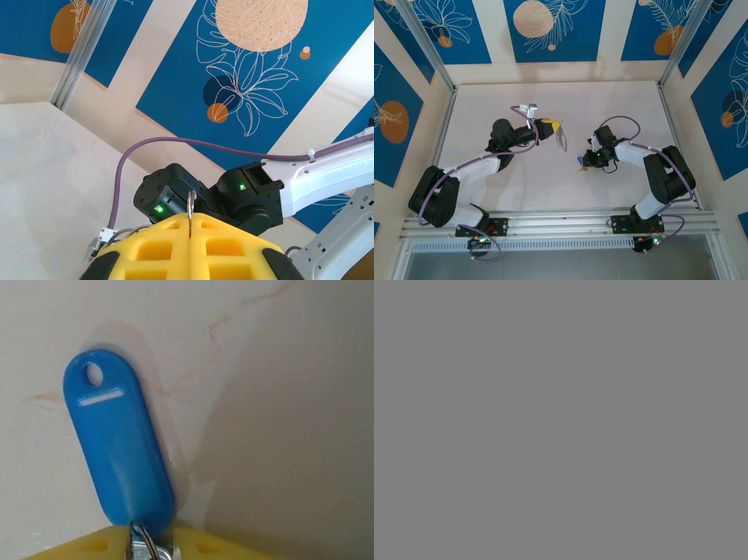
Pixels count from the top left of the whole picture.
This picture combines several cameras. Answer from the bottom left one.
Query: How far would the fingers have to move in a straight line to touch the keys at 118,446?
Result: Around 2.5 cm.
